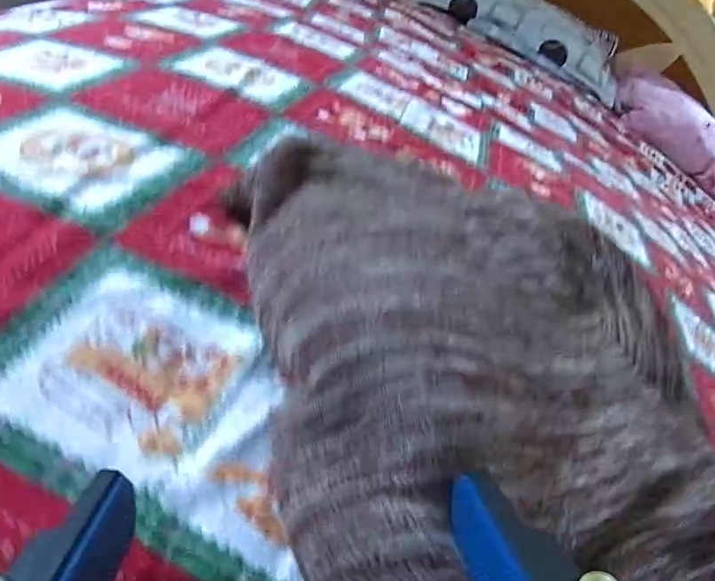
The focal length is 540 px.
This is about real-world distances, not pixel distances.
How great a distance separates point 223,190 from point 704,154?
4.878ft

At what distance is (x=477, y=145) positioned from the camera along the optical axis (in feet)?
1.553

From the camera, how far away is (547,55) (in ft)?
4.326

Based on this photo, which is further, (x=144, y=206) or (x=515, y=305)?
(x=144, y=206)

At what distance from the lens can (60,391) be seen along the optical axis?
13.3cm

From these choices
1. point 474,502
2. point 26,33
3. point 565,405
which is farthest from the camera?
point 26,33

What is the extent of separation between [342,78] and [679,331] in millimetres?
359

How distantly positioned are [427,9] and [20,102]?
1252mm

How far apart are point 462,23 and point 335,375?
146.0 centimetres

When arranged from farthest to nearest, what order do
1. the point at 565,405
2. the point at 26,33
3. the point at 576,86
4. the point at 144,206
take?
the point at 576,86 → the point at 26,33 → the point at 144,206 → the point at 565,405

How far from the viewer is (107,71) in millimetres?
300

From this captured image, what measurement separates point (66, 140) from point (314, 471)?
19.8cm

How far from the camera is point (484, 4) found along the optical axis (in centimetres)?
131.9

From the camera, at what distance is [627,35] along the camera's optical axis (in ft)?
4.850

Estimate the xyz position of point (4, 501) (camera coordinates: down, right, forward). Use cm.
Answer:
(5.1, -8.5, 10.3)

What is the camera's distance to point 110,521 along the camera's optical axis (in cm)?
8.7

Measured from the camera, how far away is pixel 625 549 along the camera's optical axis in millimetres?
145

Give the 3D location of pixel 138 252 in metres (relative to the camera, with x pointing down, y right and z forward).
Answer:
(-0.015, -0.081, 0.188)

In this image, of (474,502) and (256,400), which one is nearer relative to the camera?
(474,502)

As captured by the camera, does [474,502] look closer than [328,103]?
Yes

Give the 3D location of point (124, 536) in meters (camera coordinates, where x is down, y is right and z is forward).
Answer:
(0.050, -0.047, 0.094)

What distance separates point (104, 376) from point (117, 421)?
0.053ft

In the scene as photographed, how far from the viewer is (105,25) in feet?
1.222
